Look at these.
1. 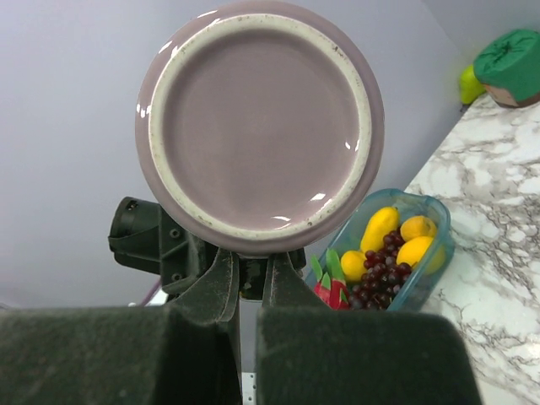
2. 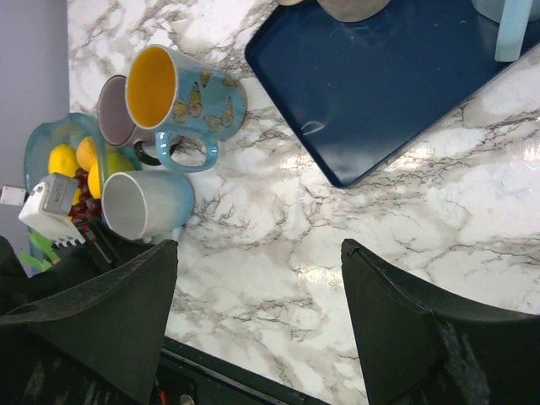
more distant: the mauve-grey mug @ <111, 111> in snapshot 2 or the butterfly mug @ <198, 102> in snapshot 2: The mauve-grey mug.
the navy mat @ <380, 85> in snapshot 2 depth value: 32.4 centimetres.
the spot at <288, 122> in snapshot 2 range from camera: 37.1 centimetres.
